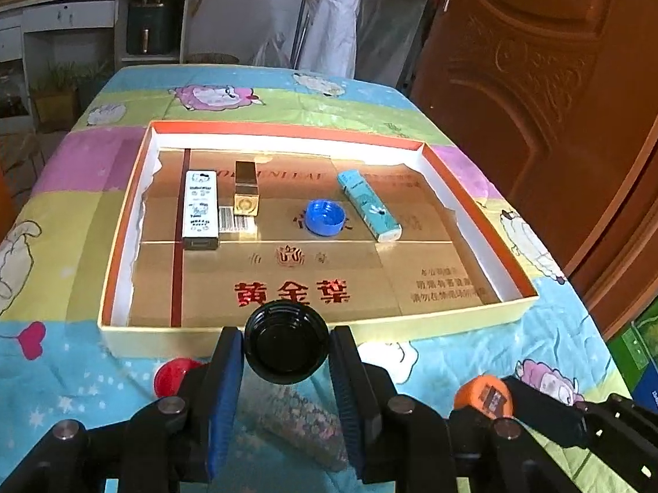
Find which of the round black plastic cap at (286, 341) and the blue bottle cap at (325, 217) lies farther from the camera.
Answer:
The blue bottle cap.
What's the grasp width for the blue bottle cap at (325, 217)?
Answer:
3.4 centimeters.
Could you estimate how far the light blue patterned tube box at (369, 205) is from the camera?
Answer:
29.1 centimeters.
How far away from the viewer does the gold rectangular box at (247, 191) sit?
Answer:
26.1 centimeters.
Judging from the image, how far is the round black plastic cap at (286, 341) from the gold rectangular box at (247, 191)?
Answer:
16.1 centimeters.
